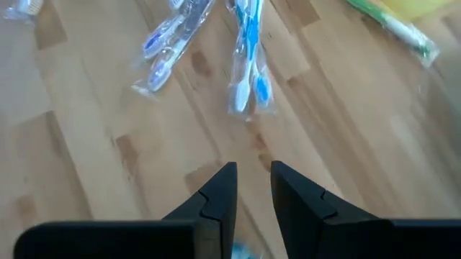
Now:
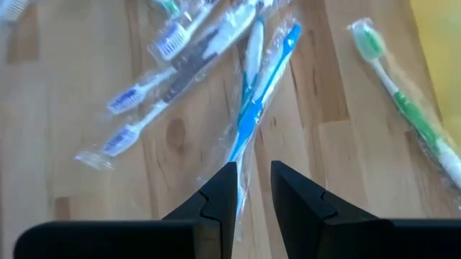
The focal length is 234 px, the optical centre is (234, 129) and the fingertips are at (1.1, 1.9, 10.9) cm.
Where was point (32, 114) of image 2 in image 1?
[73, 78]
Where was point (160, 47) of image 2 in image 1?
out of view
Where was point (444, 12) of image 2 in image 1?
out of view
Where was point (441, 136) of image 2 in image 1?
[384, 9]
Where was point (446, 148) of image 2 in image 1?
[389, 17]
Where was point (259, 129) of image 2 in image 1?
[261, 40]
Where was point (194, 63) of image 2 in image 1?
[198, 6]
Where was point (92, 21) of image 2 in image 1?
out of view
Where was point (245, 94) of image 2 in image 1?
[242, 16]
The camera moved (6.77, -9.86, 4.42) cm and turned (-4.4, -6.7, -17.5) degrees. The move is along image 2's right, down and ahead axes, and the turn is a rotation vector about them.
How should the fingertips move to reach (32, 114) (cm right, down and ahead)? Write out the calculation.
Match in image 1: (73, 78)
Lens distortion: small
With the camera's turn undone = (73, 78) rotated by (4.4, 6.7, 17.5) degrees = (130, 22)
Disparity in x = 130 - 32 = 98 px
Pixels from centre = 130 - 234 = -104 px
Depth = (focal length × move right - pixels from centre × move ahead) / disparity = (234 × 6.77 - (-104) × 4.42) / 98 = (1584.18 - (-459.68)) / 98 = 2043.86 / 98 = 20.9 cm
Right of the camera ≈ -18.5 cm
Down from the camera ≈ -1.4 cm
Offset = (right, down, depth) - fingertips = (-18.5, -1.4, 20.9) - (1.1, 1.9, 10.9) = (-19.6, -3.3, 10.0) cm
Between the fingers? no
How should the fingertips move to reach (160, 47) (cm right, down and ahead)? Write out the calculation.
Match in image 1: out of view, so can't triangulate
Depth ≈ 19.4 cm
Right of the camera = (x - centre x) × depth / focal length = (160 - 234) × 19.4 / 234 = -6.1 cm
Down from the camera = (y - centre y) × depth / focal length = (47 - 129) × 19.4 / 234 = -6.8 cm
Offset = (right, down, depth) - fingertips = (-6.1, -6.8, 19.4) - (1.1, 1.9, 10.9) = (-7.2, -8.7, 8.5) cm
Between the fingers? no
